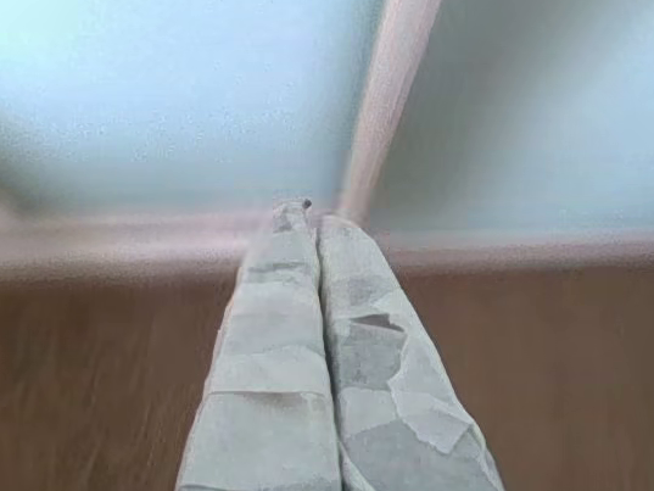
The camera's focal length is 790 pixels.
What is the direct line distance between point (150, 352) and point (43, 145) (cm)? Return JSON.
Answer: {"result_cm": 30.5}
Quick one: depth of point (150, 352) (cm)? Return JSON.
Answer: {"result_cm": 82.6}
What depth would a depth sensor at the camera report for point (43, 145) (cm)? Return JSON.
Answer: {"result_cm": 59.1}
